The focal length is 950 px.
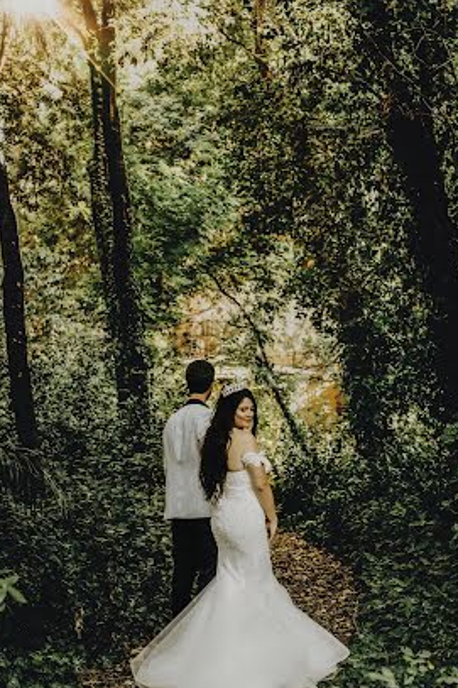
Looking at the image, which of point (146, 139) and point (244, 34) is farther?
point (146, 139)

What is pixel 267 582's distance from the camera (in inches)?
294

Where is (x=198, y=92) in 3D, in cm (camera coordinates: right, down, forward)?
(-65, -538, 2049)

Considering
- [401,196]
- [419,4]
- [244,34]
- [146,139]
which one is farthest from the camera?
[146,139]

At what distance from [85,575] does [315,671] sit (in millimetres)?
2411

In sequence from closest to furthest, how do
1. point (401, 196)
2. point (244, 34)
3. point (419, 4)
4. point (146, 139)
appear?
point (419, 4), point (401, 196), point (244, 34), point (146, 139)

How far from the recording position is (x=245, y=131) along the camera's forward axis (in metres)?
12.7

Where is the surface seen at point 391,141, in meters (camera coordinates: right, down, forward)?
(1.62, -2.03, 9.60)

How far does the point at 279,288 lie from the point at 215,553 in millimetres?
11713

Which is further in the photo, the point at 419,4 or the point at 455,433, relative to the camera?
the point at 419,4

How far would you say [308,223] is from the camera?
13.0 meters

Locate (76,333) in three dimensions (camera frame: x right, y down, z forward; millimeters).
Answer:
(-2696, -177, 16773)

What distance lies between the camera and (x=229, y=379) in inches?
898

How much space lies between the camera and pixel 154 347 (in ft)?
65.5

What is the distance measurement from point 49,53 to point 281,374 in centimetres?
984

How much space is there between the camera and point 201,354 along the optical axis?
82.2ft

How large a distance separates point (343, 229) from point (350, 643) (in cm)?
597

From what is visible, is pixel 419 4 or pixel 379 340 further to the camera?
pixel 379 340

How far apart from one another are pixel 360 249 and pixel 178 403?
698cm

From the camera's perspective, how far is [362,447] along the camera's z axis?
14151mm

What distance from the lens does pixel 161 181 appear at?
1966 cm

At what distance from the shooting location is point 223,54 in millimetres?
16631

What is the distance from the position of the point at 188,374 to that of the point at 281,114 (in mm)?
5337
